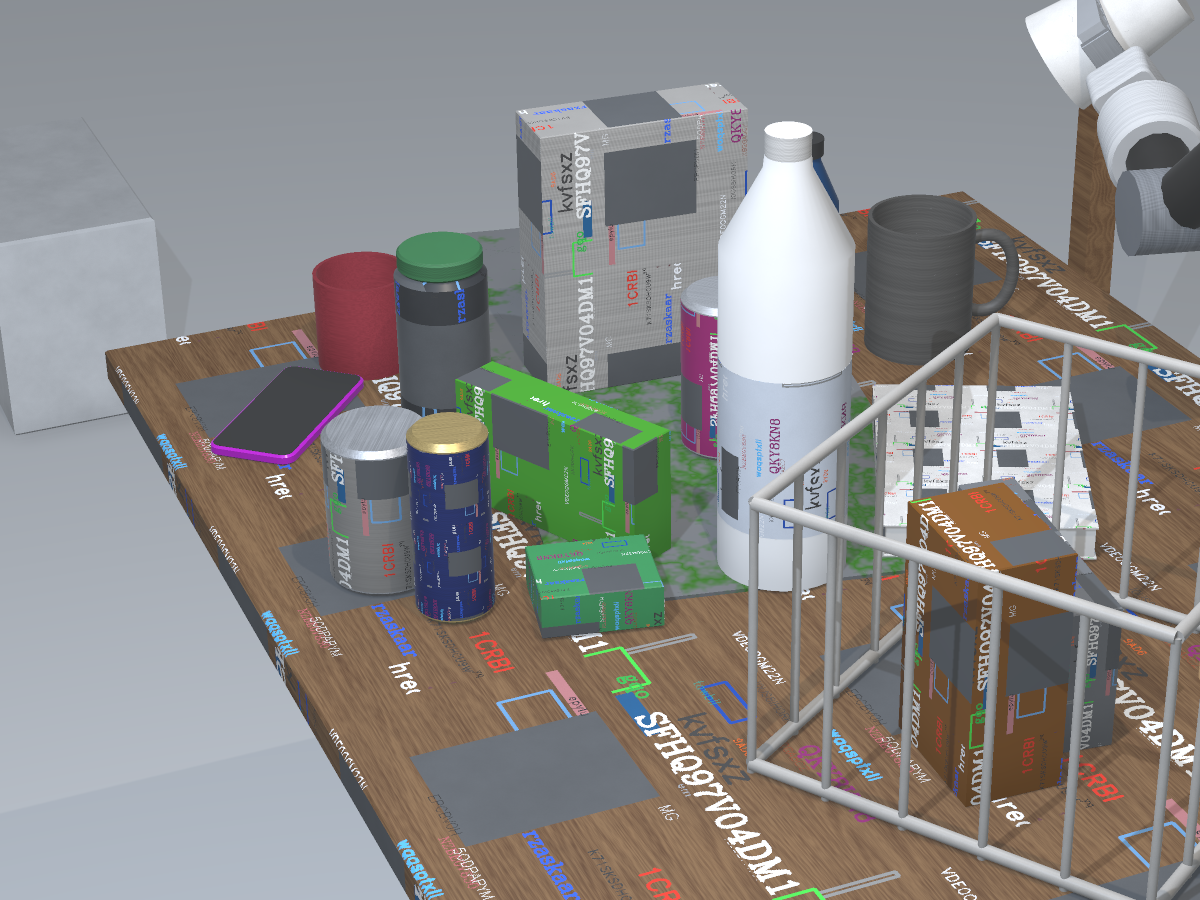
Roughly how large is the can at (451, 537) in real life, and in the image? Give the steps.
Real size ≈ 14.0 cm
Edges: (446, 412), (455, 623)
Size in pixels = √((455 - 446)² + (623 - 412)²) = 211 px
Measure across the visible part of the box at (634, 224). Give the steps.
Real size ≈ 22.0 cm
Edges: (630, 95), (640, 381)
Size in pixels = √((640 - 630)² + (381 - 95)²) = 286 px
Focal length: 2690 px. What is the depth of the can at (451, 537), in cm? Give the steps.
Distance = focal length · real size / size in pixels = 2690 · 14.0 / 211 = 178.5 cm
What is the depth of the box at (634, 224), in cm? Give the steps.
Distance = focal length · real size / size in pixels = 2690 · 22.0 / 286 = 206.9 cm
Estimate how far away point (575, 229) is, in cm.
199.3
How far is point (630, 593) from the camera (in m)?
1.740
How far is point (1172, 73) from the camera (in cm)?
493.7
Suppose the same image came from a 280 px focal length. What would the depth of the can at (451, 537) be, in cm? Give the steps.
Distance = focal length · real size / size in pixels = 280 · 14.0 / 211 = 18.6 cm
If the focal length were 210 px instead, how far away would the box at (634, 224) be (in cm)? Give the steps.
Distance = focal length · real size / size in pixels = 210 · 22.0 / 286 = 16.2 cm
